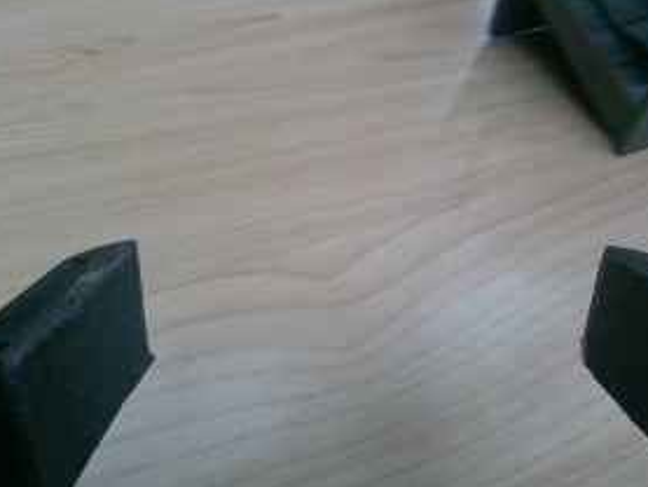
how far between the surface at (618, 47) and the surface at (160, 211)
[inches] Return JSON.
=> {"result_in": 7.4}
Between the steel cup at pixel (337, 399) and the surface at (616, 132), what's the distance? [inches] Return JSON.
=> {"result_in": null}
